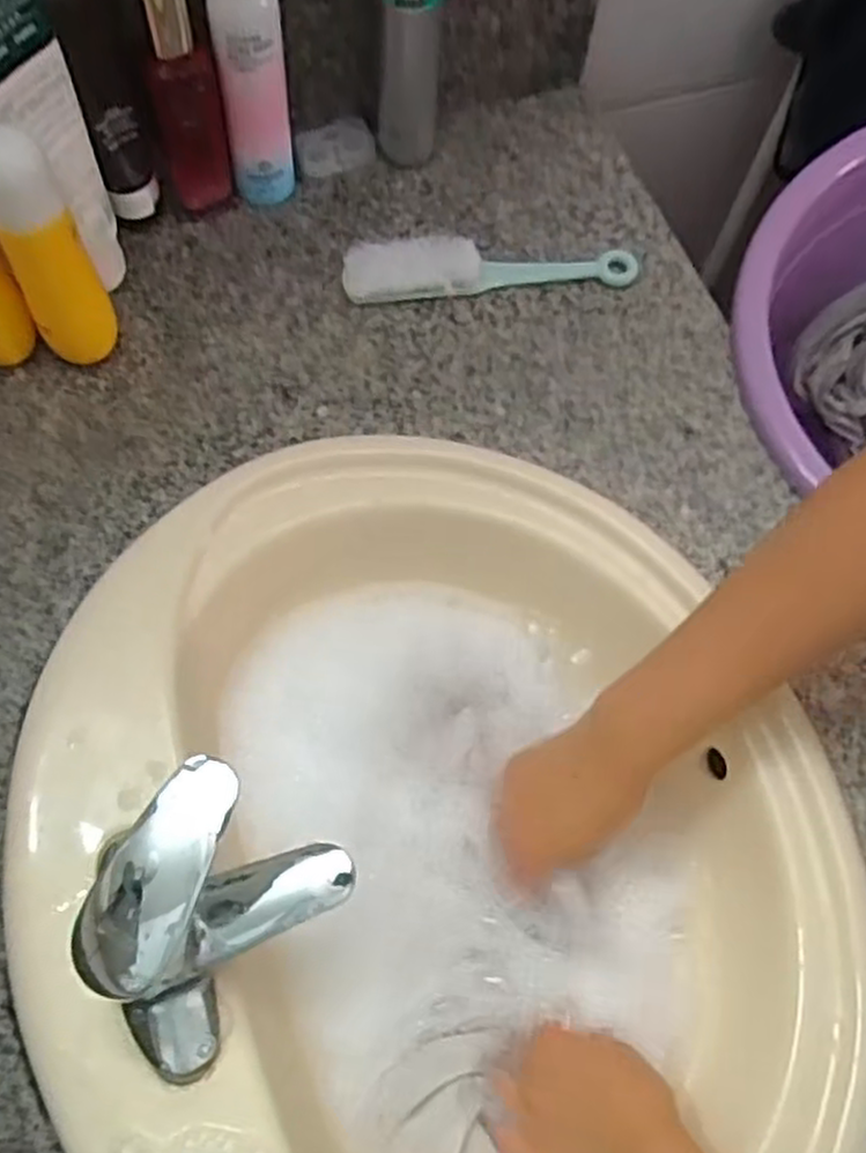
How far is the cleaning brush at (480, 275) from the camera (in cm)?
59.0
